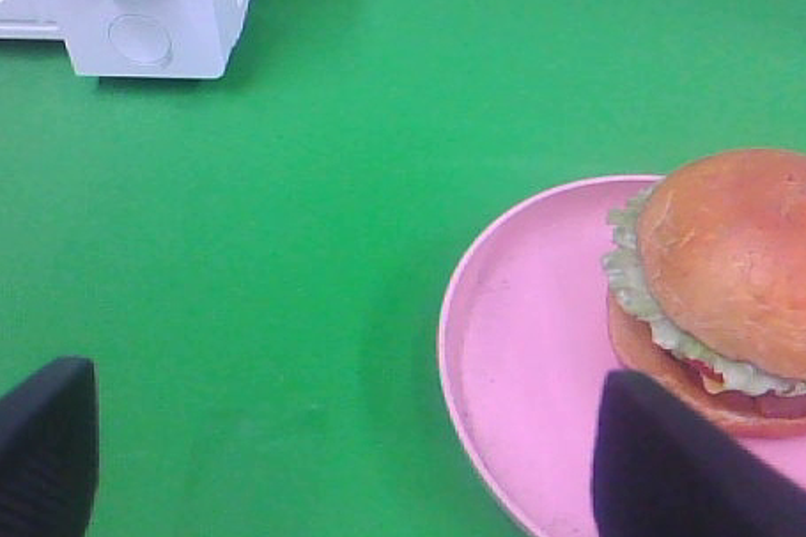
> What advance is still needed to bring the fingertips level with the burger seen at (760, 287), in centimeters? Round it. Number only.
19
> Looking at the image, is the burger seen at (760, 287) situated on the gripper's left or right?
right
